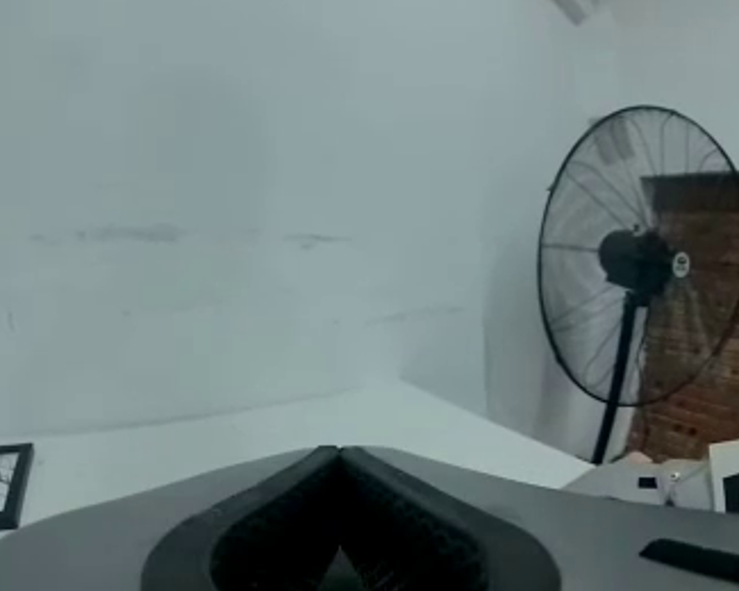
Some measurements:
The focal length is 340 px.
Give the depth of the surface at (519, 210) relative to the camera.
93 cm
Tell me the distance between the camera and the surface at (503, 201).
88 cm
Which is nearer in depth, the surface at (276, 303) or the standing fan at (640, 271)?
the surface at (276, 303)
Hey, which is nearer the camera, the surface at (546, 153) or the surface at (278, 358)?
the surface at (278, 358)
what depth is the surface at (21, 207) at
30 cm
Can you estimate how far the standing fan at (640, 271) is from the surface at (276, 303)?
88 cm
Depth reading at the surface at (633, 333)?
86 cm
